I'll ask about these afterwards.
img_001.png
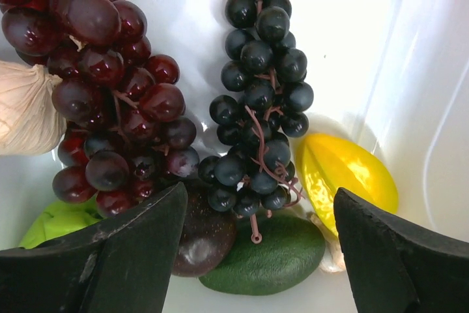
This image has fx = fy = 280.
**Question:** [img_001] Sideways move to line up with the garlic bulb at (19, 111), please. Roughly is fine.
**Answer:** Close to 4 in to the left.

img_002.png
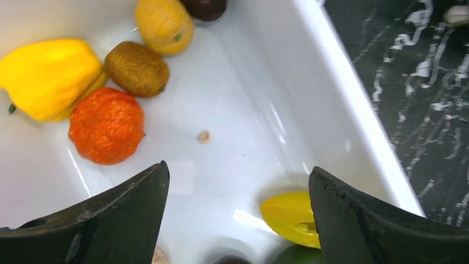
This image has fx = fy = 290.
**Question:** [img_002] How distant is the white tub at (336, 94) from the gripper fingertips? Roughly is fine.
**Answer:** Distance is 4 in.

